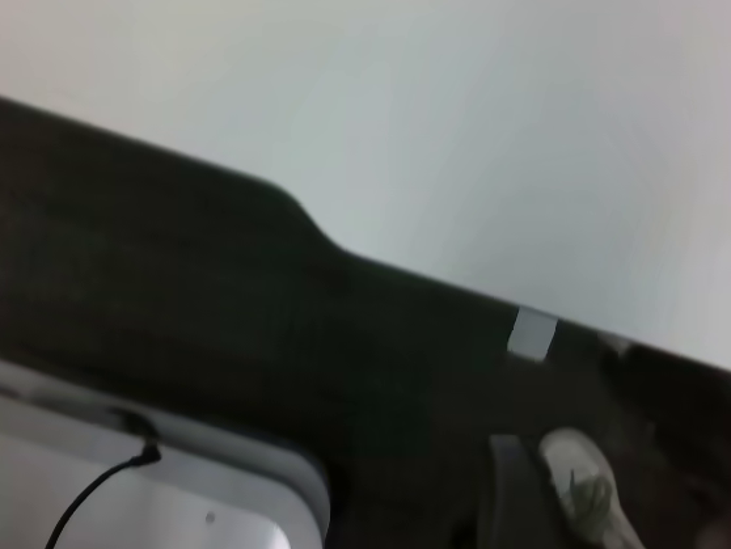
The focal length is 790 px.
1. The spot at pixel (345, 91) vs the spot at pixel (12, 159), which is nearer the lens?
The spot at pixel (345, 91).
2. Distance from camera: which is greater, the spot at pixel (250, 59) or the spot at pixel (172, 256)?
The spot at pixel (172, 256).
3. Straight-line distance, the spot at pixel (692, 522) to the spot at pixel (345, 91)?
~99.6 cm.
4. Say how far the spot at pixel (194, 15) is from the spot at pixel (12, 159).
~104.3 cm.
